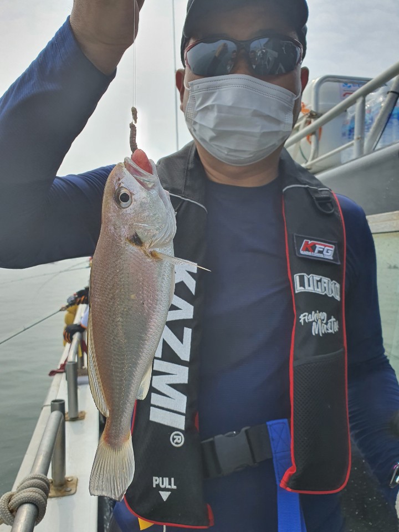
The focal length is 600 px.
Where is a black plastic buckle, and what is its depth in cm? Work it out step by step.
Location: (233, 451)
Edges: (231, 472), (234, 431)
Apparent size = √((234 − 231)² + (472 − 431)²) = 41 px
Physical size ≈ 4.6 cm
Depth = focal length × physical size ÷ apparent size = 600 × 4.6 ÷ 41 = 67.3 cm
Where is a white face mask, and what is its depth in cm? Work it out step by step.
Location: (239, 117)
Edges: (185, 110), (292, 125)
Apparent size = √((292 − 185)² + (125 − 110)²) = 108 px
Physical size ≈ 14.1 cm
Depth = focal length × physical size ÷ apparent size = 600 × 14.1 ÷ 108 = 78.3 cm
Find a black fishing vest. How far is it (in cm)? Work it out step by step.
Location: (308, 353)
Edges: (200, 525), (297, 165)
Apparent size = √((297 − 200)² + (525 − 165)²) = 373 px
Physical size ≈ 44.6 cm
Depth = focal length × physical size ÷ apparent size = 600 × 44.6 ÷ 373 = 71.7 cm
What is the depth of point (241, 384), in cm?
70.5
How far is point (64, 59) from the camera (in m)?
0.59
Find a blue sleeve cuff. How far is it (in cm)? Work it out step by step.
Location: (76, 53)
Edges: (57, 31), (107, 85)
Apparent size = √((107 − 57)² + (85 − 31)²) = 74 px
Physical size ≈ 7.3 cm
Depth = focal length × physical size ÷ apparent size = 600 × 7.3 ÷ 74 = 59.2 cm
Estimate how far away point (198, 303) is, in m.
0.71
